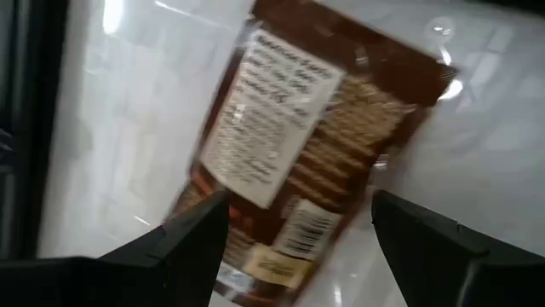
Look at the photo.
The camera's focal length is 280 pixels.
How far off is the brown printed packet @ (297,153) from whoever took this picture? 116 mm
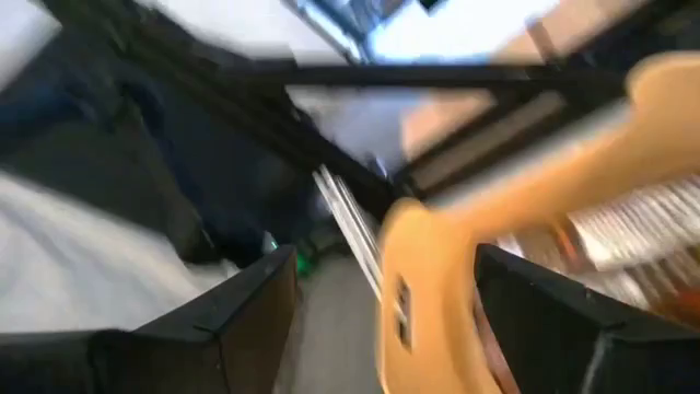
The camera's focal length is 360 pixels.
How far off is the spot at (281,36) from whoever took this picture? 2667 mm
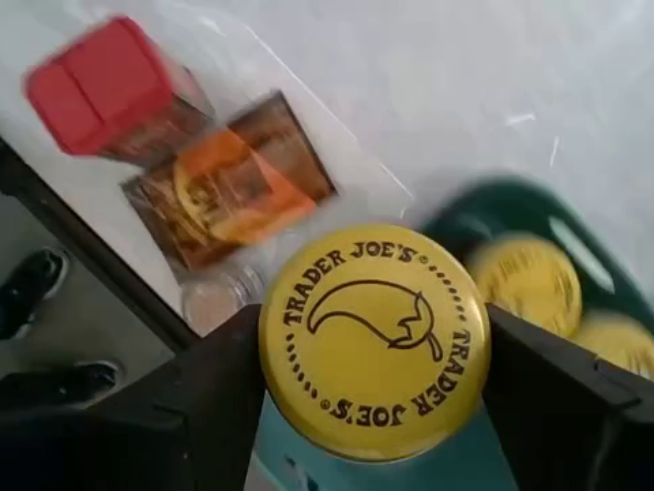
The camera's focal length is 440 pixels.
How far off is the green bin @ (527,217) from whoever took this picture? 223 mm
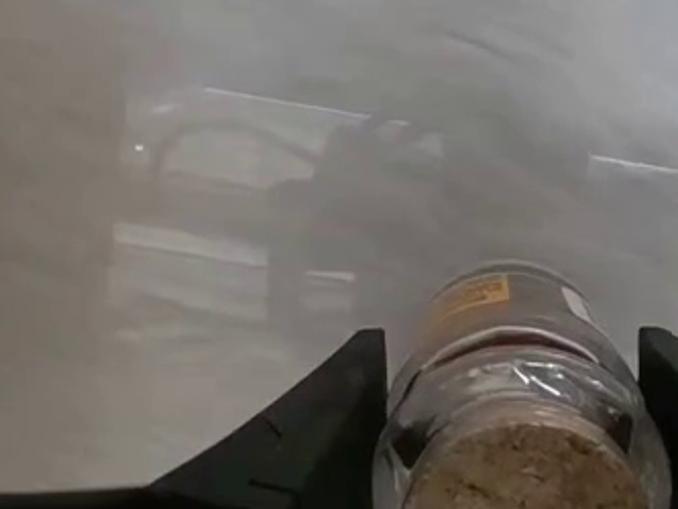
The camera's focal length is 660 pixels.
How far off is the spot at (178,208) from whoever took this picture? 147 mm
